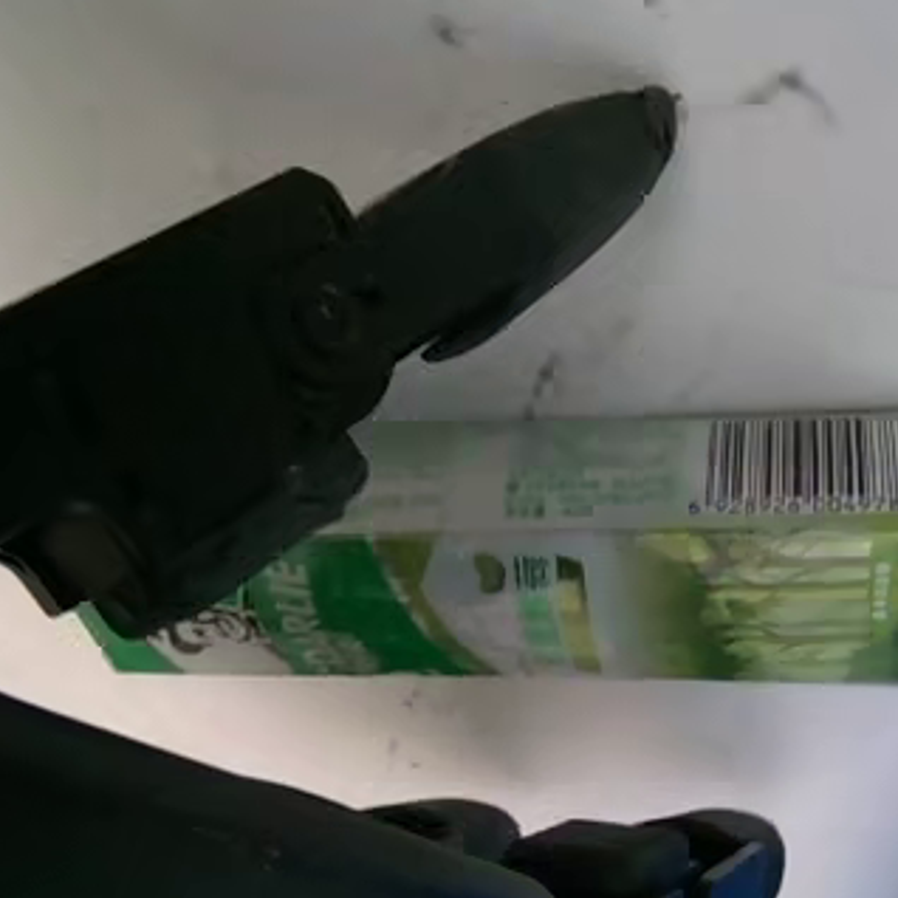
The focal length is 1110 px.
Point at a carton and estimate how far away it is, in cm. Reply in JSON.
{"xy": [690, 577], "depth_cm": 16.6}
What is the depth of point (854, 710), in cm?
23.0
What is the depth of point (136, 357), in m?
0.078
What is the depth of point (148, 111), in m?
0.158
